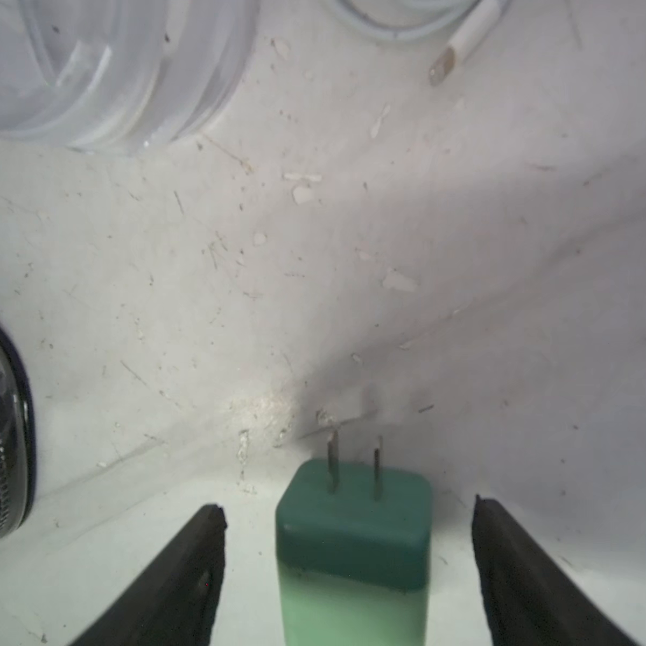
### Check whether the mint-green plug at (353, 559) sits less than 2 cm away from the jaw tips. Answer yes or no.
yes

